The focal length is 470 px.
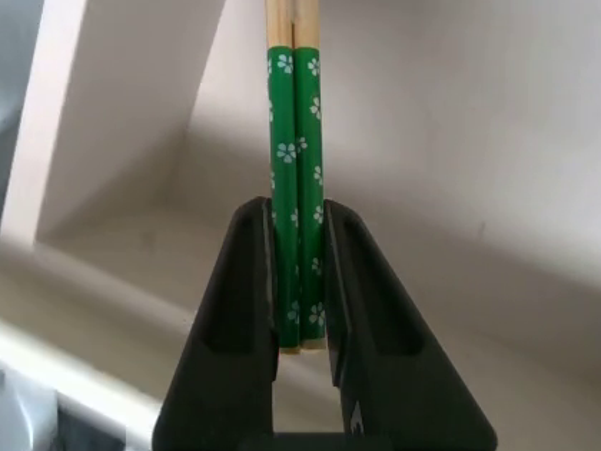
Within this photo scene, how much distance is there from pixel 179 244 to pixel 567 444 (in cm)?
21.2

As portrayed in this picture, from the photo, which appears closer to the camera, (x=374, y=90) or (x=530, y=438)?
(x=530, y=438)

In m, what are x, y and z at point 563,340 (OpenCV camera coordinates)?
(0.166, 0.073, 0.311)

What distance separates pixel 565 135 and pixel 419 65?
0.317 ft

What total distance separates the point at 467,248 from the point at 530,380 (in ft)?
0.281

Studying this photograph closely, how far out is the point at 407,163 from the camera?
30.9 centimetres

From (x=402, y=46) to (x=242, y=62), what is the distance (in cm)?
10.2

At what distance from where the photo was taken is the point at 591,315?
0.304 m

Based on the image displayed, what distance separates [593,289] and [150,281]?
0.869ft

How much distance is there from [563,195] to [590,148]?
3.1 cm

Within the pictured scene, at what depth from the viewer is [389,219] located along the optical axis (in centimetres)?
31.5

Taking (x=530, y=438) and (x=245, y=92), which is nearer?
(x=530, y=438)

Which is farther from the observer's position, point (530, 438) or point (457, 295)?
point (457, 295)

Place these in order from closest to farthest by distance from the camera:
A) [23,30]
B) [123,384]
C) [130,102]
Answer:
1. [123,384]
2. [130,102]
3. [23,30]

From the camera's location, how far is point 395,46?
0.300 m

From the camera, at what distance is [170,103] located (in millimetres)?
286

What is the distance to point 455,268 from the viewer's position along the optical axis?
31.5 cm

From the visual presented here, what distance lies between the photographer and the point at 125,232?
26.2 centimetres

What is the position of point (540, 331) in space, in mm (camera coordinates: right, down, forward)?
(153, 68, 314)

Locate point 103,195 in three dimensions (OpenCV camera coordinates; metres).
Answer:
(-0.110, -0.017, 0.254)

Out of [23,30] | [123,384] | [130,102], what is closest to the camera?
[123,384]

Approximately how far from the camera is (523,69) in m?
0.290

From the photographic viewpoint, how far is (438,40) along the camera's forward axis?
0.296 m
